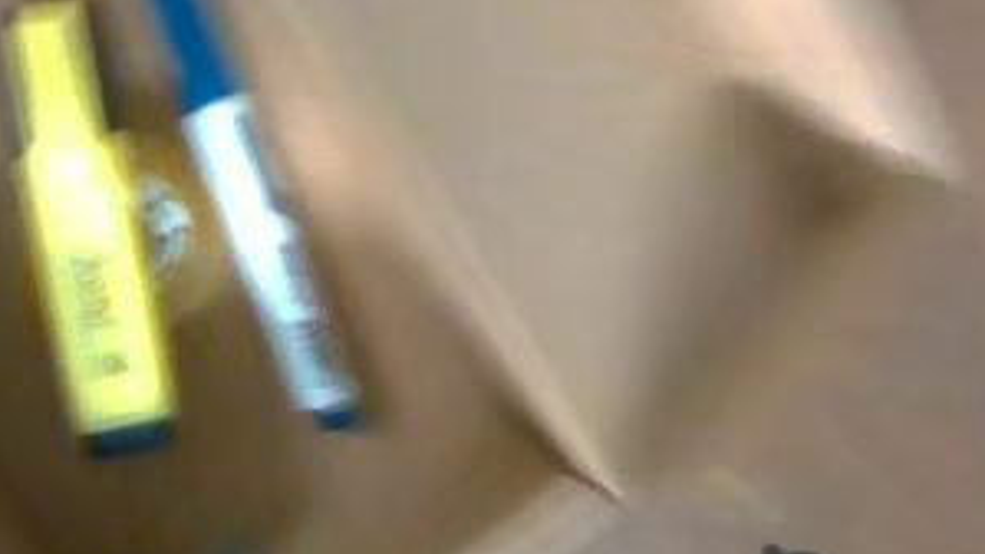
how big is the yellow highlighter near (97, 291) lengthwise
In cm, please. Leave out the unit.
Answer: 12.2
